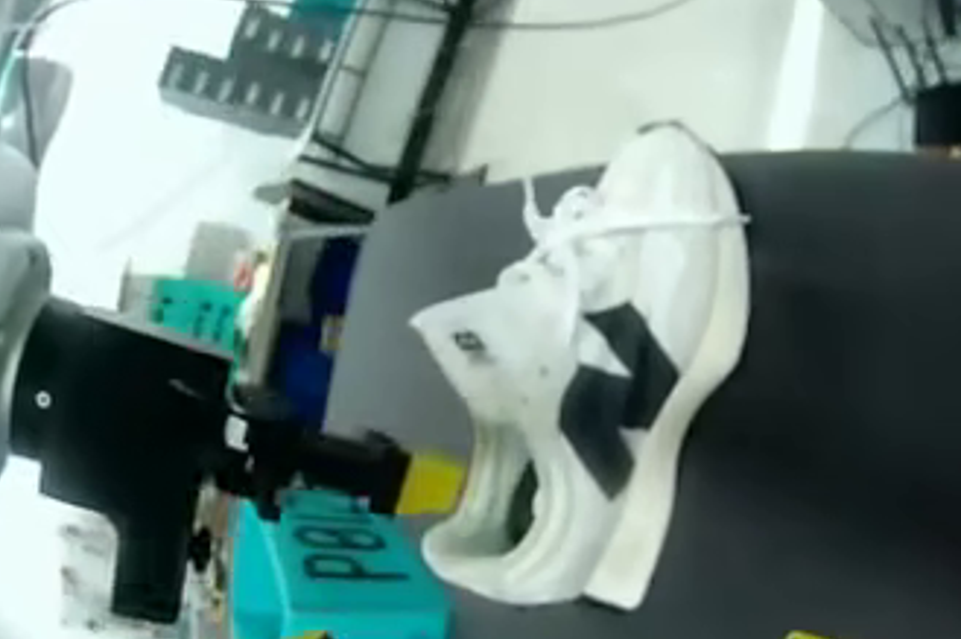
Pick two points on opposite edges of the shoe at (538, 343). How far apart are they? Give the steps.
Actual span ~ 14.8 cm
Opposite edges: (439, 304), (700, 407)
Span in pixels = sqrt((700 - 439)**2 + (407 - 304)**2) = 281 px
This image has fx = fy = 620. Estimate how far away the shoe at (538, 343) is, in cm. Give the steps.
Depth = focal length * actual span / span in pixels = 620 * 14.8 / 281 = 32.7 cm
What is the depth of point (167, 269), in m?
2.521
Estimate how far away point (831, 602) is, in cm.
25.7
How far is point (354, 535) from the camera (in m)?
0.623
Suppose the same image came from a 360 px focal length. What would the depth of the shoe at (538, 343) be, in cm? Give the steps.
Depth = focal length * actual span / span in pixels = 360 * 14.8 / 281 = 19.0 cm
